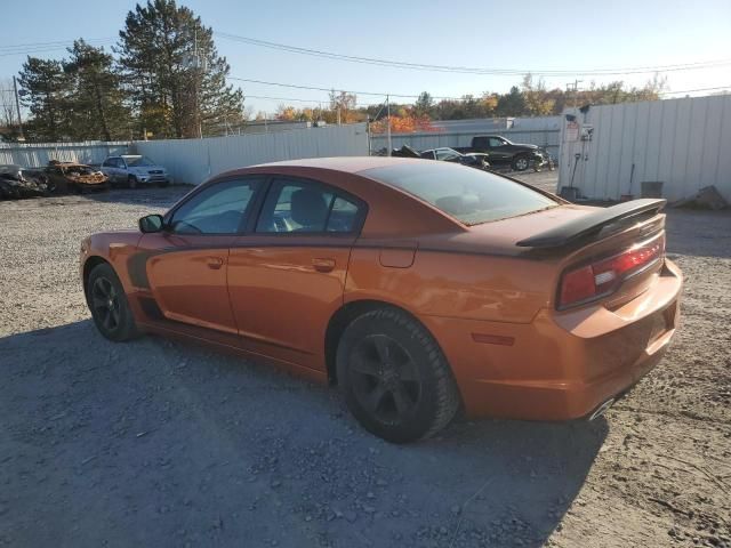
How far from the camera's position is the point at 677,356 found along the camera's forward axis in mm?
4020

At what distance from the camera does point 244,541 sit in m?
2.41

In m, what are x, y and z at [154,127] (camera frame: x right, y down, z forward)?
(-19.44, -13.54, 52.47)

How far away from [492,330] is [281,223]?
1580 mm

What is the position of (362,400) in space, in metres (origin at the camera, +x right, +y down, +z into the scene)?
(-0.02, 0.71, 3.18)

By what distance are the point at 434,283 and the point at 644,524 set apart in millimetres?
1361

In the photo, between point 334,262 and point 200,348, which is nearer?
point 334,262

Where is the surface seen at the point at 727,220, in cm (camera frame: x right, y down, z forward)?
(695, -102, 1093)

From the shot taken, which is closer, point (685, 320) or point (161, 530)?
point (161, 530)

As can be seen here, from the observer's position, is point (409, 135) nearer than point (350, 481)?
No

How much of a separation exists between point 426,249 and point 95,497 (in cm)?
202

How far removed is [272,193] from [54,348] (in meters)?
2.65

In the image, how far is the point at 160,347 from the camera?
4746 mm

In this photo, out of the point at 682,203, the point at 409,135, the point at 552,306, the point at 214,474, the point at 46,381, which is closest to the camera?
the point at 552,306

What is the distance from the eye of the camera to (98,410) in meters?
3.68

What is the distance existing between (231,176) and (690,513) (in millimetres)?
3273

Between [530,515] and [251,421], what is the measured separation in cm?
171

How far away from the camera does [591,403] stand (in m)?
2.55

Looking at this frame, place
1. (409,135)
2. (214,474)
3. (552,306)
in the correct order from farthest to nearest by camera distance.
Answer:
(409,135) → (214,474) → (552,306)

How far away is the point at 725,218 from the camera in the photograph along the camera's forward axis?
11.2 m

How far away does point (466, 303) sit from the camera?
8.71 ft

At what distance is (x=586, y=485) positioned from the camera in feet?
8.83

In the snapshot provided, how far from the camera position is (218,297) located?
12.6 ft
